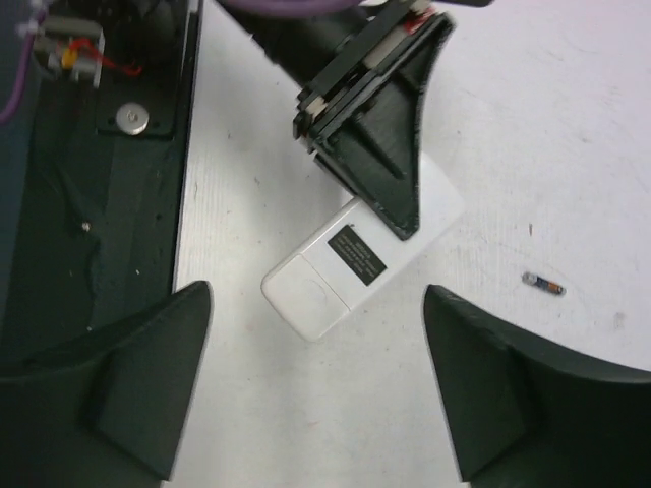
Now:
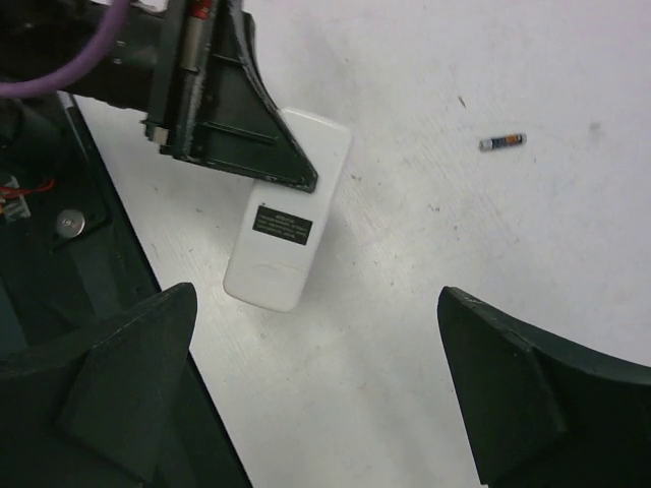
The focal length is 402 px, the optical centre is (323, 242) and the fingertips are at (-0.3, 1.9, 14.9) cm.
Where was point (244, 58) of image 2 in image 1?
[424, 88]
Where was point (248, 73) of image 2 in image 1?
[418, 103]
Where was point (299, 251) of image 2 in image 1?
[357, 288]
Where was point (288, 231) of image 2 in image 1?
[359, 263]
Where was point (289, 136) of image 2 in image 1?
[416, 178]
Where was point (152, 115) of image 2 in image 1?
[320, 85]
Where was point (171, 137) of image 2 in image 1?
[322, 114]
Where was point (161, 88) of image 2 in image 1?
[340, 68]
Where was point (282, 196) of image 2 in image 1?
[373, 228]
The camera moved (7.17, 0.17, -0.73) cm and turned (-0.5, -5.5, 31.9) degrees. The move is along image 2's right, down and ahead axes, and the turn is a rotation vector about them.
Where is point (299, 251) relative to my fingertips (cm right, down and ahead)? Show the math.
Same point in image 1: (357, 288)
Lens distortion: small
With the camera's turn undone = (357, 288) rotated by (0.5, 5.5, -31.9) degrees = (413, 249)
Shift in x = 413 - 299 = 114 px
Pixels from centre = 413 - 323 = 90 px
Depth = (focal length · move right - pixels from centre · move ahead) / shift = (402 · 7.17 - 90 · (-0.73)) / 114 = (2882.34 - (-65.7)) / 114 = 2948.04 / 114 = 25.9 cm
Right of the camera = (x - centre x) · depth / focal length = (299 - 323) · 25.9 / 402 = -1.5 cm
Down from the camera = (y - centre y) · depth / focal length = (251 - 242) · 25.9 / 402 = 0.6 cm
From the fingertips = (right, down, depth) - fingertips = (-1.5, 0.6, 25.9) - (-0.3, 1.9, 14.9) = (-1.2, -1.3, 11.0) cm
Between the fingers? no
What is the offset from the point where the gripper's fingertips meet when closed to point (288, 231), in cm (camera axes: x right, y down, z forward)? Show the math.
Same point in image 1: (359, 263)
Lens distortion: small
With the camera's turn undone = (359, 263) rotated by (0.5, 5.5, -31.9) degrees = (401, 227)
Shift in x = 401 - 288 = 113 px
Pixels from centre = 401 - 323 = 78 px
Depth = (focal length · move right - pixels from centre · move ahead) / shift = (402 · 7.17 - 78 · (-0.73)) / 113 = (2882.34 - (-56.94)) / 113 = 2939.28 / 113 = 26.0 cm
Right of the camera = (x - centre x) · depth / focal length = (288 - 323) · 26.0 / 402 = -2.3 cm
Down from the camera = (y - centre y) · depth / focal length = (231 - 242) · 26.0 / 402 = -0.7 cm
From the fingertips = (right, down, depth) - fingertips = (-2.3, -0.7, 26.0) - (-0.3, 1.9, 14.9) = (-2.0, -2.6, 11.1) cm
Between the fingers? no
